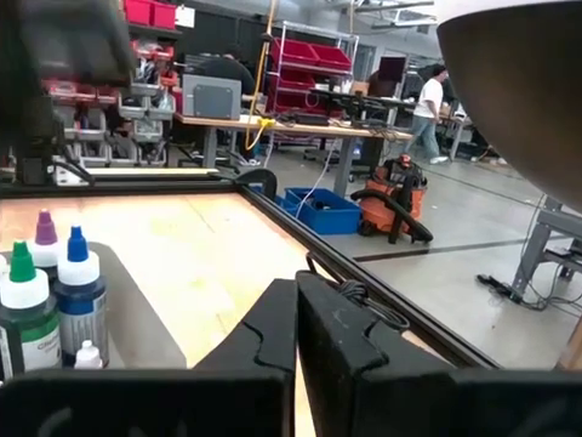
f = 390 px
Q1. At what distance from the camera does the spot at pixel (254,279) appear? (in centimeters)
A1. 47.5

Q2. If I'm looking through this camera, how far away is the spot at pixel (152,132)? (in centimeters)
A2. 210.8

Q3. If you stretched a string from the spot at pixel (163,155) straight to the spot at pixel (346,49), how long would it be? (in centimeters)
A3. 372.2

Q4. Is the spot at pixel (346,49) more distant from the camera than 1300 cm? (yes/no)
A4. No.

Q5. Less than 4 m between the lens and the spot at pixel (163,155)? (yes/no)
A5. Yes.

